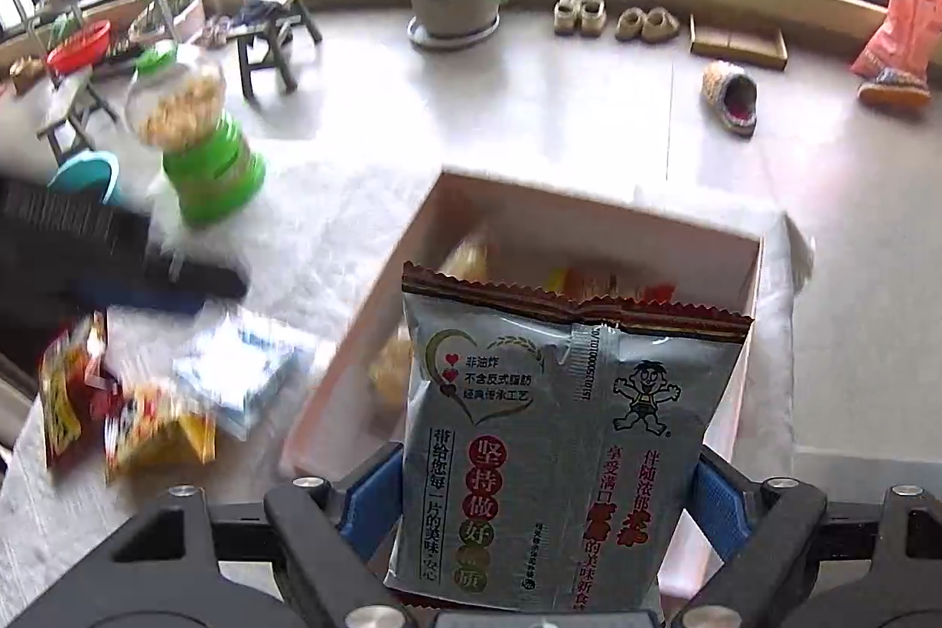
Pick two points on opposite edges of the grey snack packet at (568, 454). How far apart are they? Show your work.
True span ≈ 5.8 cm
Opposite edges: (407, 431), (691, 472)
Span in the image = sqrt((691 - 407)^2 + (472 - 431)^2) = 287 px
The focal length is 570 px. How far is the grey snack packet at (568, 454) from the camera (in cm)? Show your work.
Distance from the camera = focal length * true span / span in the image = 570 * 5.8 / 287 = 11.5 cm
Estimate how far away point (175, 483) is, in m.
0.293
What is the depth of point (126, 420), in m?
0.293
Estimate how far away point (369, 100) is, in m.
1.379
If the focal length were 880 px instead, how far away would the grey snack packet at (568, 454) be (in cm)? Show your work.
Distance from the camera = focal length * true span / span in the image = 880 * 5.8 / 287 = 17.8 cm
